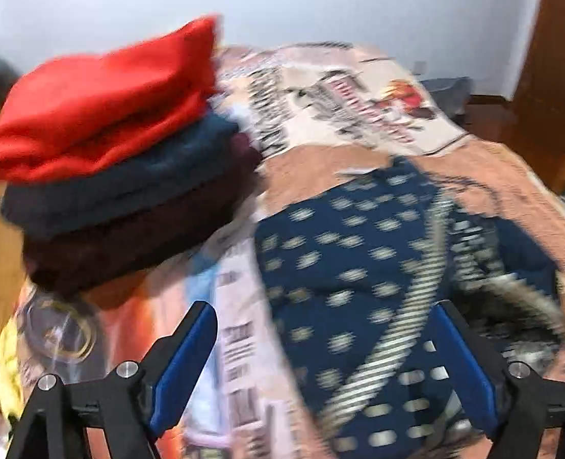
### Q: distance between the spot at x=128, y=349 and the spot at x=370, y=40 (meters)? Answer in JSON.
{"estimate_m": 1.669}

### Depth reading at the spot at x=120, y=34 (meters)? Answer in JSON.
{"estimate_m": 1.080}

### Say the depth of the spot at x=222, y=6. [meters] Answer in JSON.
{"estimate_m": 1.119}

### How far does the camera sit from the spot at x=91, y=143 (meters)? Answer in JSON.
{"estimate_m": 0.209}

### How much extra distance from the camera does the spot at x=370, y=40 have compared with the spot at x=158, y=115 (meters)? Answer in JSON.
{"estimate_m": 1.143}

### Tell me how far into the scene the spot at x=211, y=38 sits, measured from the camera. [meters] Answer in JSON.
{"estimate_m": 0.210}

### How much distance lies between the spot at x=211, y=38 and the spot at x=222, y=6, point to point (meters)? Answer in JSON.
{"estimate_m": 1.259}

